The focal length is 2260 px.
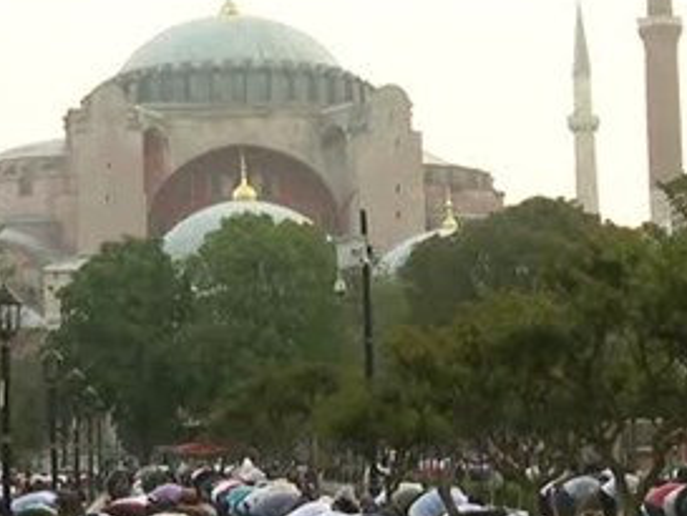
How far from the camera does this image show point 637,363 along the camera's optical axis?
19079 millimetres

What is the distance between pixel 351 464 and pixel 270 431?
3593mm

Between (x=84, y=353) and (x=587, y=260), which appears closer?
(x=587, y=260)

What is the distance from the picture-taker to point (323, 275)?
53492mm

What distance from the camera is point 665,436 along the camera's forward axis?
18.7 meters

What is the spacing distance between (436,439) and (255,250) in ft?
93.2

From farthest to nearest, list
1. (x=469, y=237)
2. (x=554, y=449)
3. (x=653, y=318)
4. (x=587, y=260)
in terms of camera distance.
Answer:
(x=469, y=237) → (x=554, y=449) → (x=587, y=260) → (x=653, y=318)

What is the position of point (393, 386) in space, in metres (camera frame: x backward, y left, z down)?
(-26.86, -0.59, 1.52)

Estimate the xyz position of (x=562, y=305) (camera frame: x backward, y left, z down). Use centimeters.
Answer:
(-2053, -198, 43)

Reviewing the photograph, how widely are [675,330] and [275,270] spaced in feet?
122

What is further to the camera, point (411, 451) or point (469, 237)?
point (469, 237)

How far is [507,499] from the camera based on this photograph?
1231 inches

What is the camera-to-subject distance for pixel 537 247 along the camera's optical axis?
47562 millimetres

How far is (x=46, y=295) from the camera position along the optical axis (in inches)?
3010

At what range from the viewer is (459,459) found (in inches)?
1450

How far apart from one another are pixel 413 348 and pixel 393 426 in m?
1.09

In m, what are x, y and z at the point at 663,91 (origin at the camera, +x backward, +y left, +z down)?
(-64.11, -9.01, -4.69)

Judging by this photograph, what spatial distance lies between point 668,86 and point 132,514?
45.9 m

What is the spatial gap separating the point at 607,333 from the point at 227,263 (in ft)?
111

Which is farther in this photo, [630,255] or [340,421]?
[340,421]

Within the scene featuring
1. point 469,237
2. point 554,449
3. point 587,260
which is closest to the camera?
point 587,260

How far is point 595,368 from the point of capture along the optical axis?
66.2ft

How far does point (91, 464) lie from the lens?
50446 millimetres
